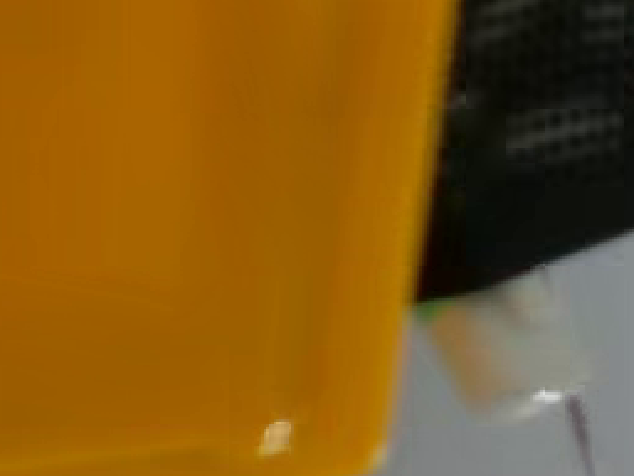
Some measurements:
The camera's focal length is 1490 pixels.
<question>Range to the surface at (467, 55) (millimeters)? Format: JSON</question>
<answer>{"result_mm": 162}</answer>
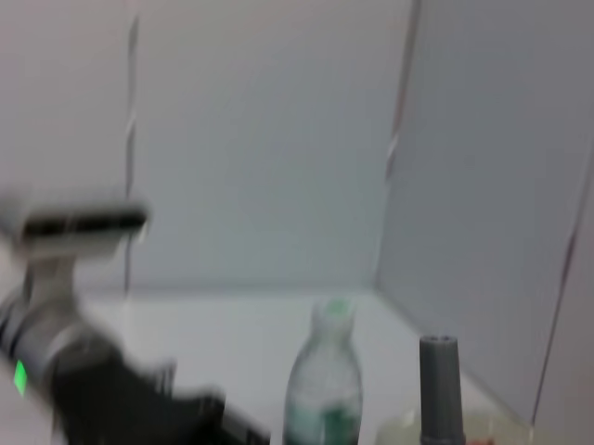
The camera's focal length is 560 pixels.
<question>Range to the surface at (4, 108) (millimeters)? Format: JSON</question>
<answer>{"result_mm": 707}</answer>
